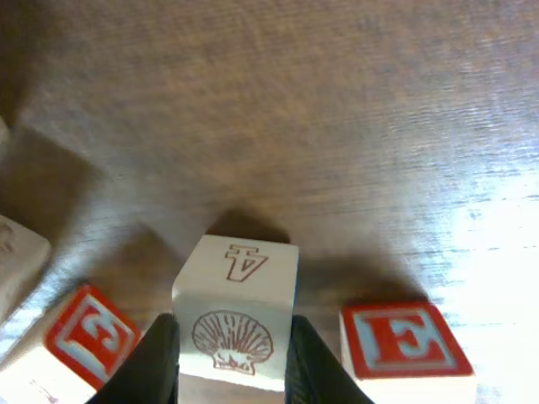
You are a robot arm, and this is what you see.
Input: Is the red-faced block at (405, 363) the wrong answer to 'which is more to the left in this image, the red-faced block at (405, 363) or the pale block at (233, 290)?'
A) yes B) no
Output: A)
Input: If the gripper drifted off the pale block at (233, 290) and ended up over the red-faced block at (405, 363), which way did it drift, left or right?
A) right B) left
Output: A)
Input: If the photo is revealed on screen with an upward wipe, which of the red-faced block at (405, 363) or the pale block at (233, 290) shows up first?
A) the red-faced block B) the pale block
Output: A)
